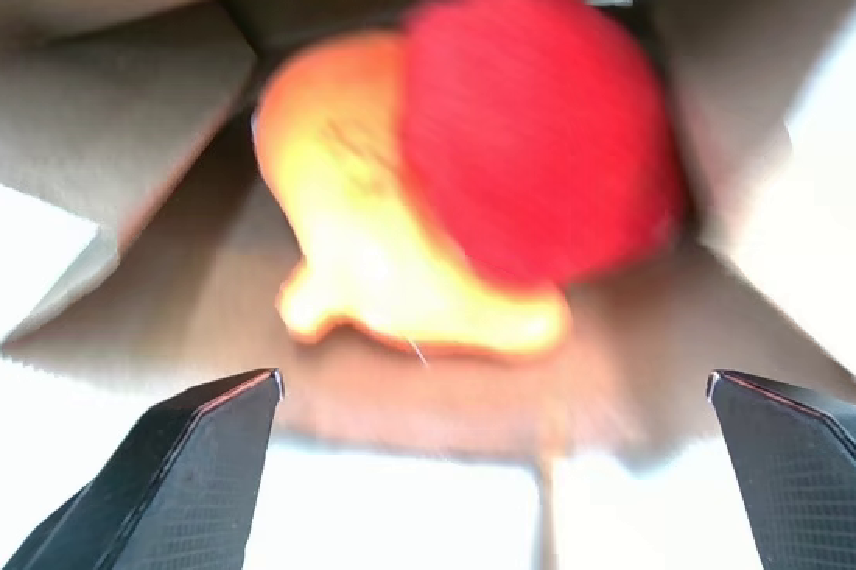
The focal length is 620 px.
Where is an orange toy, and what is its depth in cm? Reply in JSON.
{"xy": [380, 268], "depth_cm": 16.8}
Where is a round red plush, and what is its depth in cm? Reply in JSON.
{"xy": [536, 139], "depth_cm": 15.0}
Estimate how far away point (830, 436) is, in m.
0.07
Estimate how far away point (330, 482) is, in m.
0.17
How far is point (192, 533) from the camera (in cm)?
6.8
